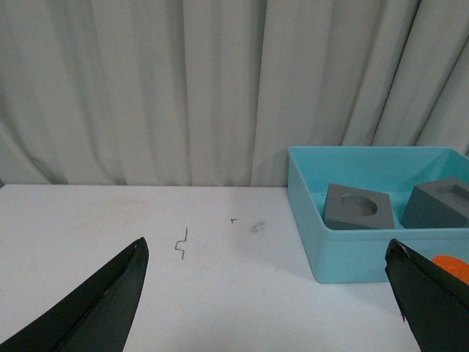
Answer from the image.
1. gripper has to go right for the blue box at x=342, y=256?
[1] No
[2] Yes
2
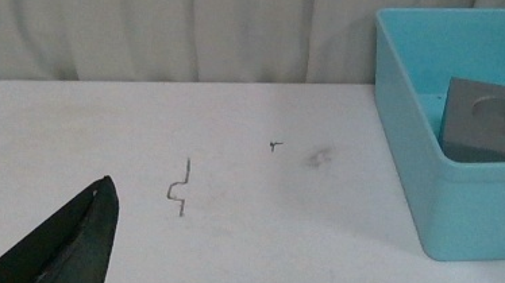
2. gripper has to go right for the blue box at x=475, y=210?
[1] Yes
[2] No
1
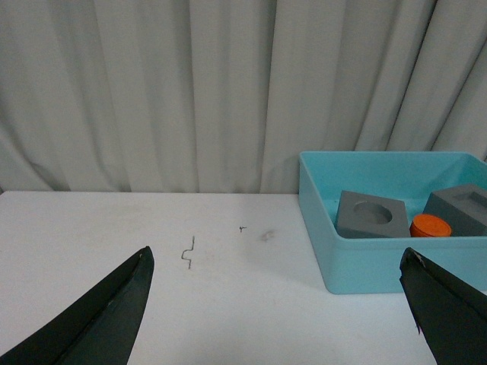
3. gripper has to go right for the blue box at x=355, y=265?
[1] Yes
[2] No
1
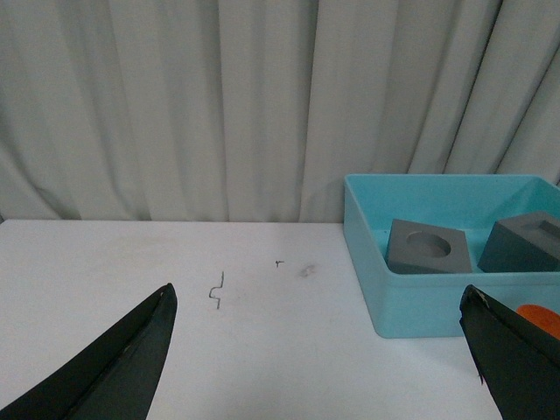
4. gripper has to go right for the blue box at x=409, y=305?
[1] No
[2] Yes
2
